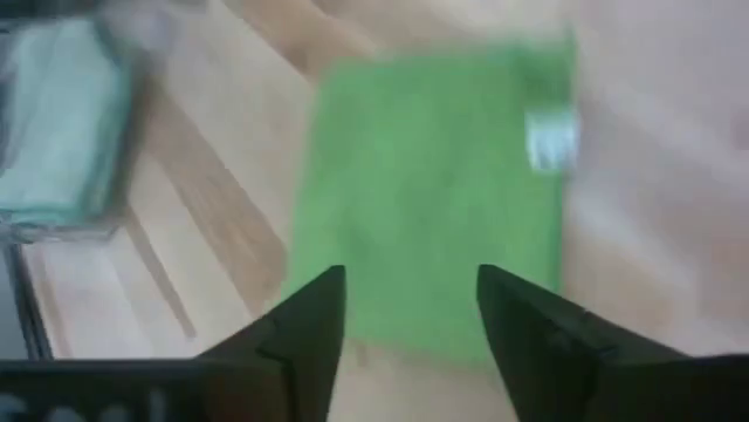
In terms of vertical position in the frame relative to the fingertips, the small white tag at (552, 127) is further up.
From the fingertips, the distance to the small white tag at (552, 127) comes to 4.5 in.
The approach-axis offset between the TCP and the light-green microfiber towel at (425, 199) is 3.8 in.
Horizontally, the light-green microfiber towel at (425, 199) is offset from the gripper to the right.
